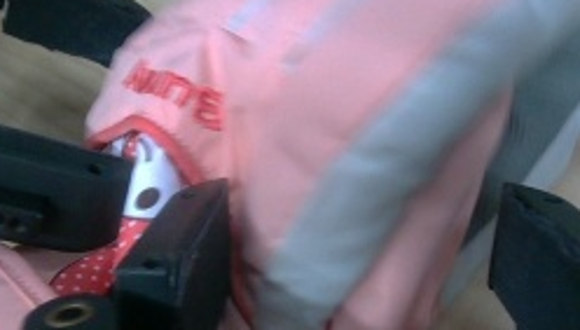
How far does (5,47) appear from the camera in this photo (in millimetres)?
226

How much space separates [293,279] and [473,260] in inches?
2.84

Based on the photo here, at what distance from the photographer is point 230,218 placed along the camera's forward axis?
91mm

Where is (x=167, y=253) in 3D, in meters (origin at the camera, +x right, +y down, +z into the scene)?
(-0.016, 0.012, 0.068)

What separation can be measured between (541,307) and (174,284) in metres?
0.055

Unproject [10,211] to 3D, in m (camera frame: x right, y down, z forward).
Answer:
(-0.045, 0.008, 0.083)

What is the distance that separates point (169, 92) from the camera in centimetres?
10.2

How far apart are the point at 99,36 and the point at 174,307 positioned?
0.128 meters

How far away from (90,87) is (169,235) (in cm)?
14.9

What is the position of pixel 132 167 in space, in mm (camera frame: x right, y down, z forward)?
(-29, 1, 94)

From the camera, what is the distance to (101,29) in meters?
0.168

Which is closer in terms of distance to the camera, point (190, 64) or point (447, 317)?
point (190, 64)

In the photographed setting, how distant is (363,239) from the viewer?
8.2 centimetres

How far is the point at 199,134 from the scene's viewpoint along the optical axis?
3.85 inches

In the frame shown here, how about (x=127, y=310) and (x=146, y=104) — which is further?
(x=146, y=104)

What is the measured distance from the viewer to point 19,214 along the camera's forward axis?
0.084 meters

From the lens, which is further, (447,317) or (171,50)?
(447,317)

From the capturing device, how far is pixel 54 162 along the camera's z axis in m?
0.085

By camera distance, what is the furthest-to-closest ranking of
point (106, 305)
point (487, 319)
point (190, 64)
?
point (487, 319)
point (190, 64)
point (106, 305)

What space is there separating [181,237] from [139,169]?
2.8 centimetres

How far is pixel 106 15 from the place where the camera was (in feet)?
0.542

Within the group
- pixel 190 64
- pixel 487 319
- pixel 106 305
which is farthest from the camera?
pixel 487 319

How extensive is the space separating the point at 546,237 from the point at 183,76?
0.071 m
